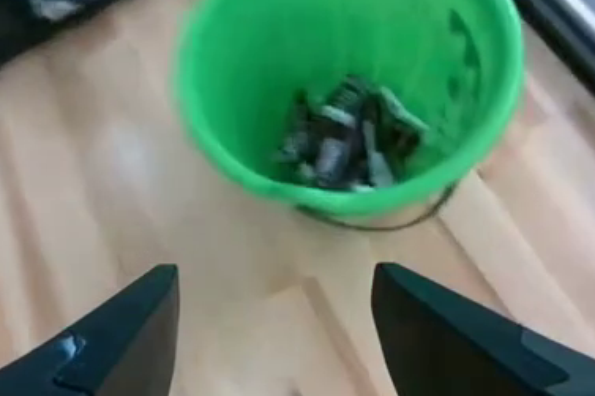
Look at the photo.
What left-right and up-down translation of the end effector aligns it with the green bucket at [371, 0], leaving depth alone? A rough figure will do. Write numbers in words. right by seven centimetres and up by six centimetres
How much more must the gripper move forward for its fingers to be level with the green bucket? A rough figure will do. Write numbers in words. twenty-four centimetres
